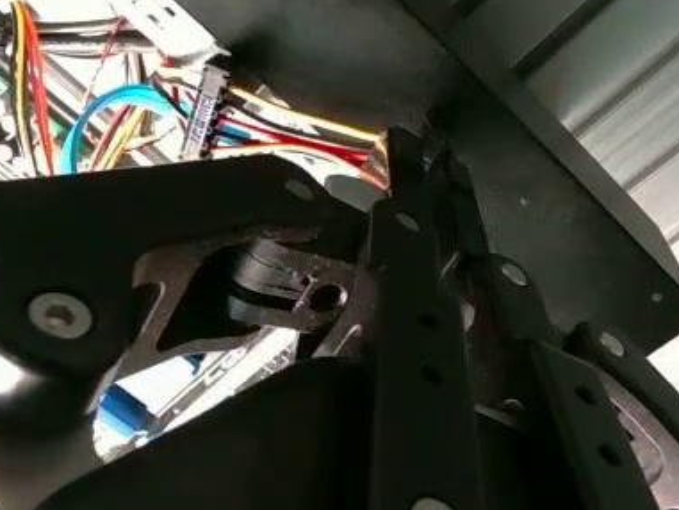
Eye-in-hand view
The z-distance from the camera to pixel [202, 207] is 99 millimeters.
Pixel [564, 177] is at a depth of 162 millimeters.
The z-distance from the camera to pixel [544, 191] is 164 millimeters.
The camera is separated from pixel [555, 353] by 100 millimeters.
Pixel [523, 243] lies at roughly 171 millimeters from the camera.
